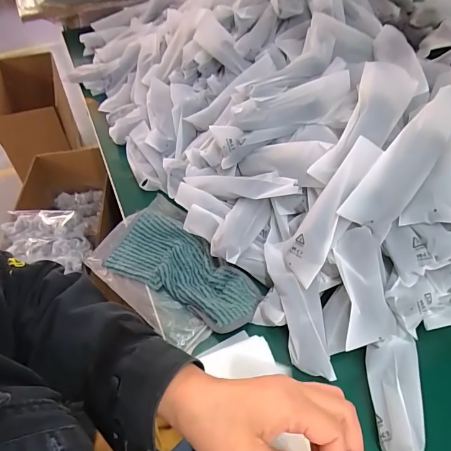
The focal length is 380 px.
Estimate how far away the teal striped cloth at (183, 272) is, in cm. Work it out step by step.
Edges: (124, 235), (254, 312)
Real size ≈ 18.7 cm
Size in the image = √((254 - 124)² + (312 - 235)²) = 151 px
Depth = focal length · real size / size in the image = 380 · 18.7 / 151 = 47.1 cm
